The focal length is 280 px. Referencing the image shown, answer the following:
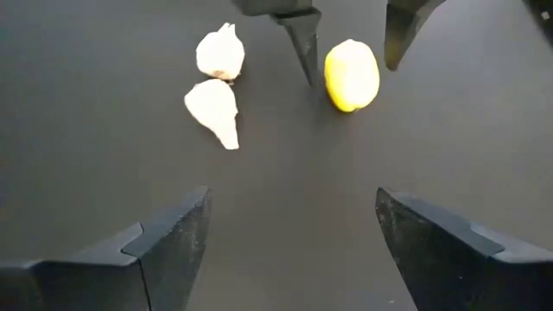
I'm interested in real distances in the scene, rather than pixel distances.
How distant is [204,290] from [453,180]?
10.73 inches

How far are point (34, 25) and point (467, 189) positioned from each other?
47.6 centimetres

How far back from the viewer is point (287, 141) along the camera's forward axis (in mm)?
285

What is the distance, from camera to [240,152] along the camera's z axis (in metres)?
0.28

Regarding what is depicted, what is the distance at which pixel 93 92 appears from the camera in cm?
27.5

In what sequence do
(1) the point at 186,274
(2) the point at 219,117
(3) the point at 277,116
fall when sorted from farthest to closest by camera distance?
(3) the point at 277,116 → (2) the point at 219,117 → (1) the point at 186,274

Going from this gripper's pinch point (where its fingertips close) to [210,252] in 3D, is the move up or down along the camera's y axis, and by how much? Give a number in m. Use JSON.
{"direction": "down", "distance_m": 0.072}

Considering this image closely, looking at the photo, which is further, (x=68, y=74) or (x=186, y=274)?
(x=68, y=74)

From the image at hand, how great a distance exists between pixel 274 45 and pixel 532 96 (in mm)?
301

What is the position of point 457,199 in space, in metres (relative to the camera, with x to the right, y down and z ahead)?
(0.188, 0.045, 0.292)

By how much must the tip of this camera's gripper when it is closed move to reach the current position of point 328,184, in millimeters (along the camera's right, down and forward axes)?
(41, 10, 173)

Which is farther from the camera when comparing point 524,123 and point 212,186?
point 524,123

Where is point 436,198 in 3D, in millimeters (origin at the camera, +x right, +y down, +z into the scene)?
(165, 44, 290)

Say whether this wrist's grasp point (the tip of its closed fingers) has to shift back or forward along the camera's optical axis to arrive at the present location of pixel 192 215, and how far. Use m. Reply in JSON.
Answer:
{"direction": "back", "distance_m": 0.025}

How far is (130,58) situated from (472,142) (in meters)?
0.37

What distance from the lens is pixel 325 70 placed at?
0.901 ft

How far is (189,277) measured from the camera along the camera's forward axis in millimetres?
85

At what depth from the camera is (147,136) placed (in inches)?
10.73

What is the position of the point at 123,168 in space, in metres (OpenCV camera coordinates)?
(-0.145, 0.012, 0.265)

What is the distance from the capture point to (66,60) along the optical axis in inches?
10.97

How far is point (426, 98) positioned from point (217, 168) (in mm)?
237

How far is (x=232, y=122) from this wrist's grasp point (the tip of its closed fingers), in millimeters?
166

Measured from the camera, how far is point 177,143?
0.27 metres

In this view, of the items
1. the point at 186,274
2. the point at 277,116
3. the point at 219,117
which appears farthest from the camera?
the point at 277,116

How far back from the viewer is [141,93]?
27.9 centimetres

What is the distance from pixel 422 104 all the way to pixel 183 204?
0.29 m

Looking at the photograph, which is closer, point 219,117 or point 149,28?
point 219,117
